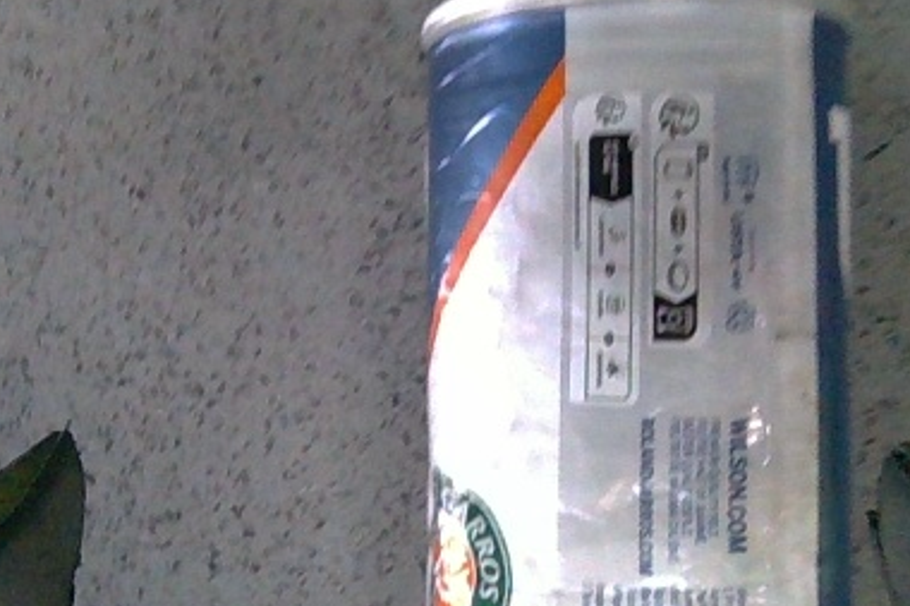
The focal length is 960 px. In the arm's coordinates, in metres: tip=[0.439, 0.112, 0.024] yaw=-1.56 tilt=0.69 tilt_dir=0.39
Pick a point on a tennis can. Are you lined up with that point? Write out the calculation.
Tennis can: at (640, 178)
Where the gripper would land if it went straight down: (522, 433)
Gap right in the picture ~ 0.017 m
Gap up in the picture ~ 0.038 m
Picture right, in the arm's axes = (cos(yaw), sin(yaw)) = (cos(-1.56), sin(-1.56)) = (0.011, -1.000)
Picture up, in the arm's axes = (-sin(yaw), cos(yaw)) = (1.000, 0.011)
Move = gap right * picture right + gap up * picture up = 0.017 * (0.011, -1.000) + 0.038 * (1.000, 0.011) = (0.038, -0.017) m
Goal = tip + move = (0.439, 0.112) + (0.038, -0.017) = (0.477, 0.095) m
Distance to move = sqrt(0.038**2 + (-0.017)**2) = 0.042 m
Lined up (within 0.02 m)? 0.042 >= 0.02, so no
